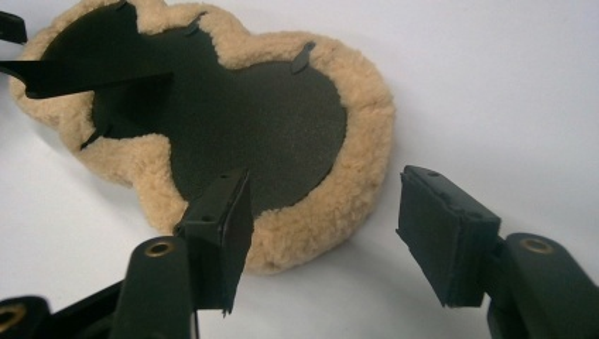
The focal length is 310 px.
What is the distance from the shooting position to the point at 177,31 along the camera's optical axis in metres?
0.203

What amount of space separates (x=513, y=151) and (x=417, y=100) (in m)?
0.052

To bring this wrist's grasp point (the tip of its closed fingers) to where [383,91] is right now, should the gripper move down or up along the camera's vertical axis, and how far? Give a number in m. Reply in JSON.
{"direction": "up", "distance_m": 0.042}

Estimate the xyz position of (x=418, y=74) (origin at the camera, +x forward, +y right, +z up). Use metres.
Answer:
(0.175, 0.068, 0.054)

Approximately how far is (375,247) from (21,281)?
0.680ft

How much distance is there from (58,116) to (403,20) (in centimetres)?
22.9

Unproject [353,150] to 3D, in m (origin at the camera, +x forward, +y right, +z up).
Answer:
(0.134, 0.024, 0.008)

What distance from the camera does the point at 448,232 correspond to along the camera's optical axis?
0.236 ft

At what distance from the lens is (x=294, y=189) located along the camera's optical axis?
0.441ft

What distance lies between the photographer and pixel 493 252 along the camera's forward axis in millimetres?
68

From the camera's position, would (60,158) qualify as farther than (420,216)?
Yes

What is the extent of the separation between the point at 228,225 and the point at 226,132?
92 mm

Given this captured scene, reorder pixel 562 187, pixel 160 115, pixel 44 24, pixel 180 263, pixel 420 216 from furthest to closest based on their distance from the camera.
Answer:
pixel 44 24, pixel 160 115, pixel 562 187, pixel 420 216, pixel 180 263

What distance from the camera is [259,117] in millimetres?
156

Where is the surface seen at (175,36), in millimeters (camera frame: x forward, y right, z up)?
(202, -81, 88)

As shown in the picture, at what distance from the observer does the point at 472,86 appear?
163 mm

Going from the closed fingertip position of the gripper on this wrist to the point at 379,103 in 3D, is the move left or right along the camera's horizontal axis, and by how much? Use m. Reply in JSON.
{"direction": "right", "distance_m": 0.027}

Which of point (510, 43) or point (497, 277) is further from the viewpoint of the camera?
point (510, 43)

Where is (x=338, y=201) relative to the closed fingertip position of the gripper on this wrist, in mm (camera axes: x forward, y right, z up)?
(12, 7, -6)

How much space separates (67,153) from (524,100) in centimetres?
29.2

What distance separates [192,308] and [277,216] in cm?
7.4

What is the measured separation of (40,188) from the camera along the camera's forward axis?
0.214 m

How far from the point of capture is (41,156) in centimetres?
22.9

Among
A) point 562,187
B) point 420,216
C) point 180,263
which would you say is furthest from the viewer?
point 562,187

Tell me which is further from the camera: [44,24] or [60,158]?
[44,24]

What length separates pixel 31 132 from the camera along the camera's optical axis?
0.802ft

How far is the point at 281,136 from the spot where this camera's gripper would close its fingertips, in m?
0.045
